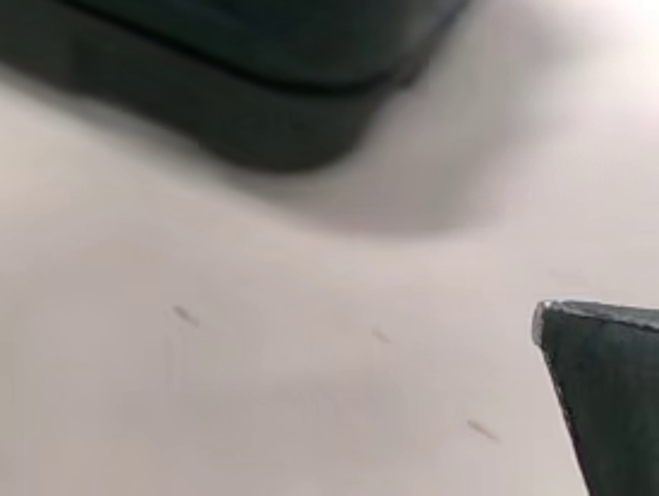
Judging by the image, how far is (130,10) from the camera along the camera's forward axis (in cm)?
18.8

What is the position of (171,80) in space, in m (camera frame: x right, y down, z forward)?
(-0.034, -0.036, 0.200)

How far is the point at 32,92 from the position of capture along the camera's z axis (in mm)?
209

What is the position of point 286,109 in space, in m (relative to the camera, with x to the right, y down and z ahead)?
(-0.009, -0.029, 0.198)

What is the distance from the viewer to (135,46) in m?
0.195

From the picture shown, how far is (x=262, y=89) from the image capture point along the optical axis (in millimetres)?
195

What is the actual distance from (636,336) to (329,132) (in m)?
0.126

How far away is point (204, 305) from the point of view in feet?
0.591

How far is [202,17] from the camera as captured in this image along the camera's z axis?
0.610ft

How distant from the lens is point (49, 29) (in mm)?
199

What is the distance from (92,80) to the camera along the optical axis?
20.7 cm

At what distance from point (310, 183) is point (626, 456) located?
5.19 inches

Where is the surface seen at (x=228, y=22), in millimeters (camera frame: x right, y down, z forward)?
(-20, -44, 185)

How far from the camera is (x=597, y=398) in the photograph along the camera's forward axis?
0.312ft
